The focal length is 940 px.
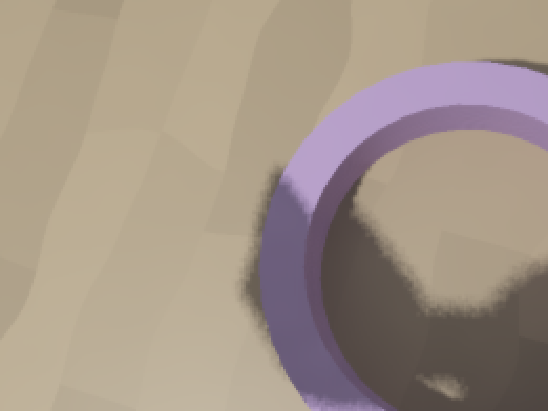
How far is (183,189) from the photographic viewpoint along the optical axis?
0.857 ft

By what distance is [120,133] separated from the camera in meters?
0.268

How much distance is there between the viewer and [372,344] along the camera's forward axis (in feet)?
0.796

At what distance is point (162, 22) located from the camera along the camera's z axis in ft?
0.892

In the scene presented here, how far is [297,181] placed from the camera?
0.230 metres

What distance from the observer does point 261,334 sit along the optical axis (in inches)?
9.82
